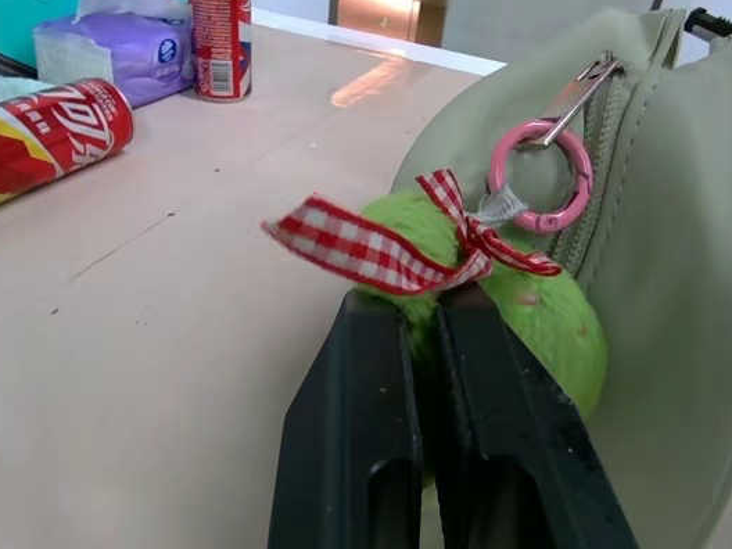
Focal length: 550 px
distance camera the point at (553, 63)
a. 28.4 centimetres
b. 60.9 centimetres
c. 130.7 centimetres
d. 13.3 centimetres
d.
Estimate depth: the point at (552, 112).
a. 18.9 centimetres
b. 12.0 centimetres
b.
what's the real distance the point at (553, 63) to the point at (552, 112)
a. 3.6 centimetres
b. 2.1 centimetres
b.
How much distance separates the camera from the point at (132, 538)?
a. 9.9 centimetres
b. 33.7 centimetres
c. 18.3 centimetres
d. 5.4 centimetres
c.
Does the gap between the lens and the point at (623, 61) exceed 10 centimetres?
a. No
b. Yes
b.
